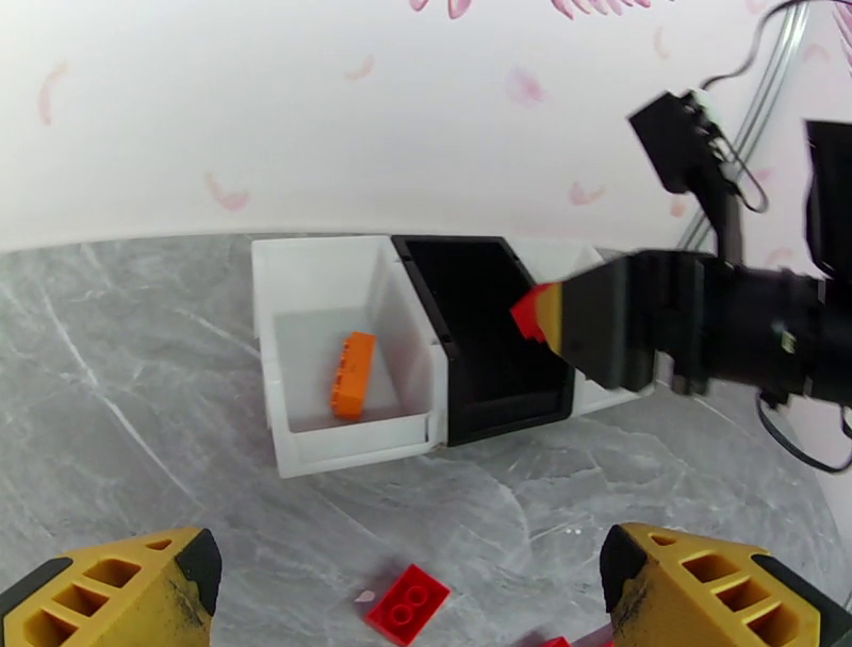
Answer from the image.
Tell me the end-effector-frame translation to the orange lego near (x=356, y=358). 4.5 cm to the left / 8.8 cm down / 24.1 cm forward.
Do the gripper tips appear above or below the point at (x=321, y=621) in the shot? Above.
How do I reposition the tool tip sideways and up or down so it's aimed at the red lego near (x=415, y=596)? 0.0 cm to the left / 17.2 cm down.
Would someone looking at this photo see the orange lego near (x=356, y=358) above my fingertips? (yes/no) Yes.
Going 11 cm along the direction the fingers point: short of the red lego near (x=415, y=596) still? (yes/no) No.
